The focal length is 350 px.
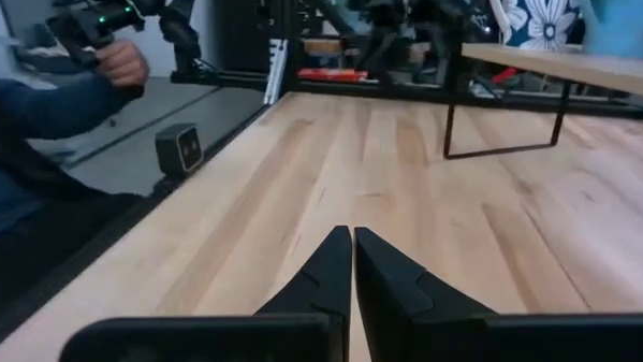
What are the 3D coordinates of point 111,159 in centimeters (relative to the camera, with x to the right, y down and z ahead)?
(-134.2, -13.7, 223.0)

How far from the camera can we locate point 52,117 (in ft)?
2.39

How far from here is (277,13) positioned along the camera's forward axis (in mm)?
705

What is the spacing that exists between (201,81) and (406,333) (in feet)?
2.73

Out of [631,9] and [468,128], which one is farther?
[468,128]

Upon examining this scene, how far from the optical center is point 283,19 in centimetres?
69.9

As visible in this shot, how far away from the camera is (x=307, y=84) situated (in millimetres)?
760

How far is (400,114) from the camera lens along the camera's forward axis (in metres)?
0.65

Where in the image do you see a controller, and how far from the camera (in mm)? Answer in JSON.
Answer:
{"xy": [90, 27], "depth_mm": 535}

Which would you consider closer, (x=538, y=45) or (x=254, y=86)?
(x=538, y=45)

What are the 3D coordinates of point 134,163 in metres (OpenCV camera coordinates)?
(-1.172, -0.108, 2.195)

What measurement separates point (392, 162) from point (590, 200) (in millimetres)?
223

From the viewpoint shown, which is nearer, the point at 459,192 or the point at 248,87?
the point at 459,192

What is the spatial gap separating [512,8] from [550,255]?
0.862ft

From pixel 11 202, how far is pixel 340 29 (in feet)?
2.23

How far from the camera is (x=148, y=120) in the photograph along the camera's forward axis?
2.95 m

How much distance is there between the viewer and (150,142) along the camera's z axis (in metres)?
2.54

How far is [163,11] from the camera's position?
731 mm
